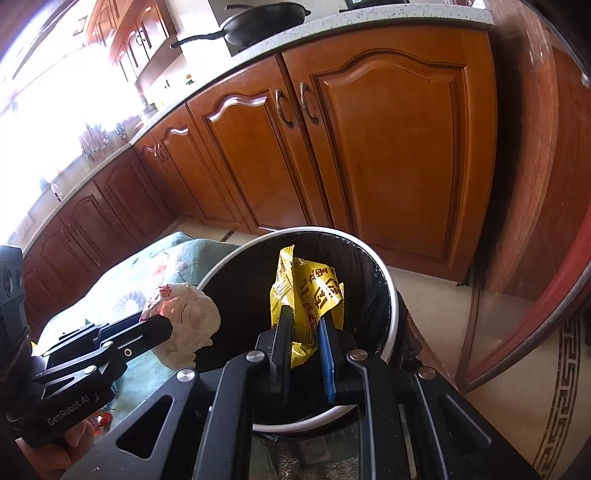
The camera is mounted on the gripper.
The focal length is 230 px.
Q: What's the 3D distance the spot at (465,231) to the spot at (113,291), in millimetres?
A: The distance is about 836 mm.
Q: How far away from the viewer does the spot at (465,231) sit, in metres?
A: It's about 0.481 m away.
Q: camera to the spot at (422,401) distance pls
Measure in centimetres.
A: Roughly 5.3 cm from the viewpoint.
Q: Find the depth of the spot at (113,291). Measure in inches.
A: It's 13.5 in away.
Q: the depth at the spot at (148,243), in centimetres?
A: Maybe 138.8 cm.
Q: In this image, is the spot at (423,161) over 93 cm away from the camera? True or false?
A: false
